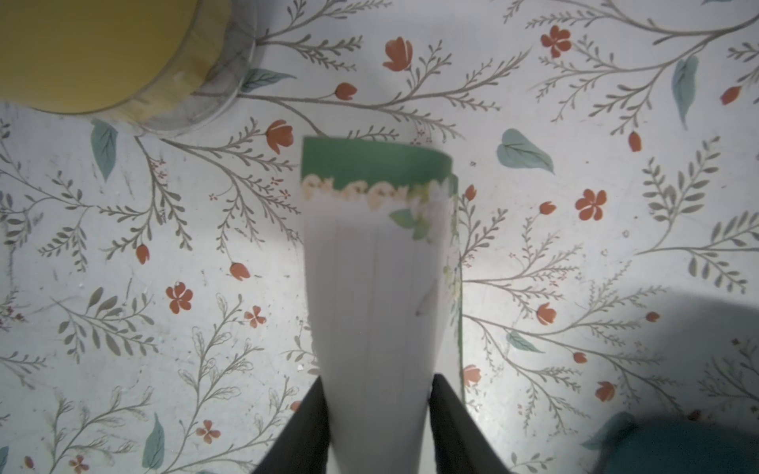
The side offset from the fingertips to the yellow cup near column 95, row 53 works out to 86 mm left.
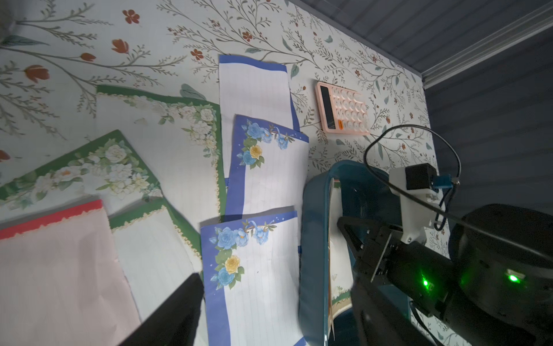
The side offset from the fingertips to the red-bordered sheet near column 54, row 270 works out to 182 mm left.
